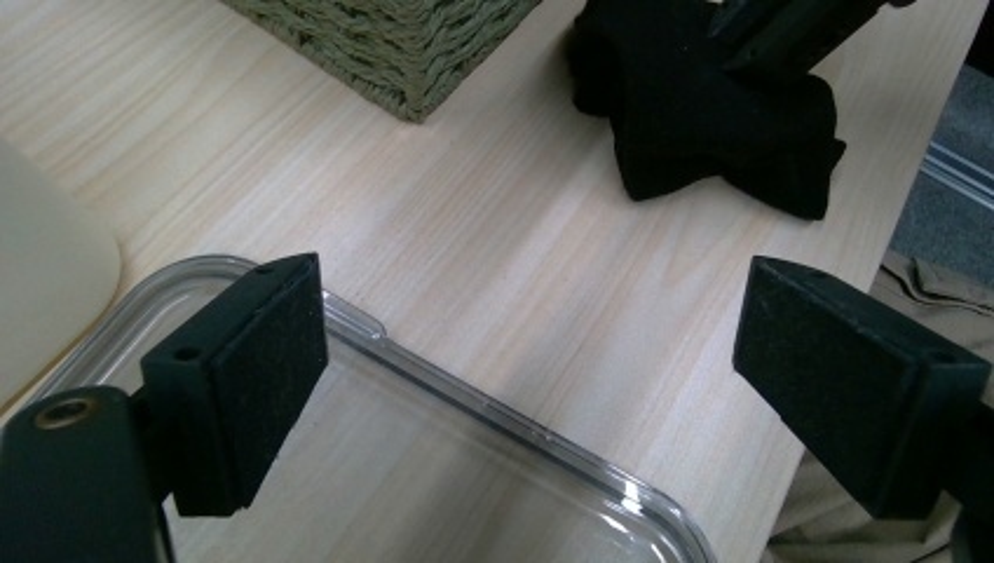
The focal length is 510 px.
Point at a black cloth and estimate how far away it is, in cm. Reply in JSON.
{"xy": [702, 123], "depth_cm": 17.2}
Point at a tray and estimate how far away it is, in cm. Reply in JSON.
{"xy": [418, 475], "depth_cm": 15.4}
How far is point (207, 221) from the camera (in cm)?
18.1
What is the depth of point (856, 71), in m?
0.23
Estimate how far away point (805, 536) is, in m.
0.20
